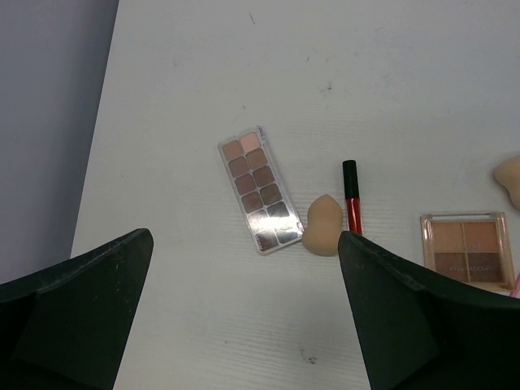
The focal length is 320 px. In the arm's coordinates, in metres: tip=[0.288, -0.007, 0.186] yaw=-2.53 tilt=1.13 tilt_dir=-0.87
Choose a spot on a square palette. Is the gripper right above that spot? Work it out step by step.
Square palette: at (465, 249)
Going straight down, the gripper lands at: (285, 257)
Error right in the image: about 0.159 m
Error up in the image: about 0.004 m
Image right, in the arm's axes = (cos(yaw), sin(yaw)) = (cos(-2.53), sin(-2.53)) = (-0.819, -0.574)
Image up, in the arm's axes = (-sin(yaw), cos(yaw)) = (0.574, -0.819)
Move = error right * image right + error up * image up = 0.159 * (-0.819, -0.574) + 0.004 * (0.574, -0.819) = (-0.128, -0.095) m
Target = tip + move = (0.288, -0.007) + (-0.128, -0.095) = (0.160, -0.102) m
Distance to move = sqrt((-0.128)^2 + (-0.095)^2) = 0.159 m
Lined up (within 0.02 m)? 0.159 >= 0.02, so no
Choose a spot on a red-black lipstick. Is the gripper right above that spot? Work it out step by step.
Red-black lipstick: at (353, 197)
Going straight down, the gripper lands at: (285, 257)
Error right in the image: about 0.067 m
Error up in the image: about 0.054 m
Image right, in the arm's axes = (cos(yaw), sin(yaw)) = (cos(-2.53), sin(-2.53)) = (-0.819, -0.574)
Image up, in the arm's axes = (-sin(yaw), cos(yaw)) = (0.574, -0.819)
Move = error right * image right + error up * image up = 0.067 * (-0.819, -0.574) + 0.054 * (0.574, -0.819) = (-0.024, -0.083) m
Target = tip + move = (0.288, -0.007) + (-0.024, -0.083) = (0.264, -0.090) m
Distance to move = sqrt((-0.024)^2 + (-0.083)^2) = 0.086 m
Lined up (within 0.02 m)? 0.086 >= 0.02, so no
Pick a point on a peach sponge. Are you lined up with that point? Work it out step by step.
Peach sponge: at (322, 226)
Going straight down, the gripper lands at: (285, 257)
Error right in the image: about 0.037 m
Error up in the image: about 0.025 m
Image right, in the arm's axes = (cos(yaw), sin(yaw)) = (cos(-2.53), sin(-2.53)) = (-0.819, -0.574)
Image up, in the arm's axes = (-sin(yaw), cos(yaw)) = (0.574, -0.819)
Move = error right * image right + error up * image up = 0.037 * (-0.819, -0.574) + 0.025 * (0.574, -0.819) = (-0.016, -0.042) m
Target = tip + move = (0.288, -0.007) + (-0.016, -0.042) = (0.272, -0.049) m
Distance to move = sqrt((-0.016)^2 + (-0.042)^2) = 0.045 m
Lined up (within 0.02 m)? 0.045 >= 0.02, so no
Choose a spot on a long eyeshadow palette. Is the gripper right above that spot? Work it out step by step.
Long eyeshadow palette: at (258, 189)
Going straight down, the gripper lands at: (285, 257)
Error right in the image: about -0.026 m
Error up in the image: about 0.069 m
Image right, in the arm's axes = (cos(yaw), sin(yaw)) = (cos(-2.53), sin(-2.53)) = (-0.819, -0.574)
Image up, in the arm's axes = (-sin(yaw), cos(yaw)) = (0.574, -0.819)
Move = error right * image right + error up * image up = -0.026 * (-0.819, -0.574) + 0.069 * (0.574, -0.819) = (0.061, -0.042) m
Target = tip + move = (0.288, -0.007) + (0.061, -0.042) = (0.349, -0.049) m
Distance to move = sqrt(0.061^2 + (-0.042)^2) = 0.074 m
Lined up (within 0.02 m)? 0.074 >= 0.02, so no
